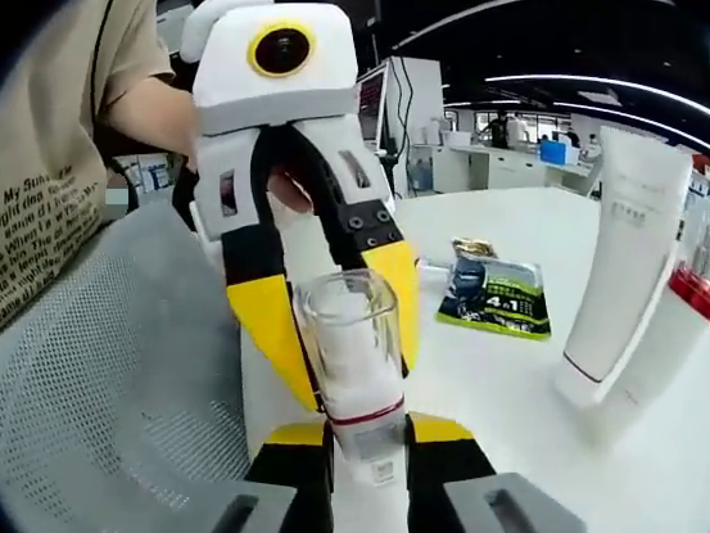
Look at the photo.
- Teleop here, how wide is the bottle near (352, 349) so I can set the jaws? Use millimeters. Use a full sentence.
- To fit around the bottle near (352, 349), the fingers should spread 27 millimeters.
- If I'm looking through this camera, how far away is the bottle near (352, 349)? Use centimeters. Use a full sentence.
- The range from the camera to the bottle near (352, 349) is 7.4 centimeters.
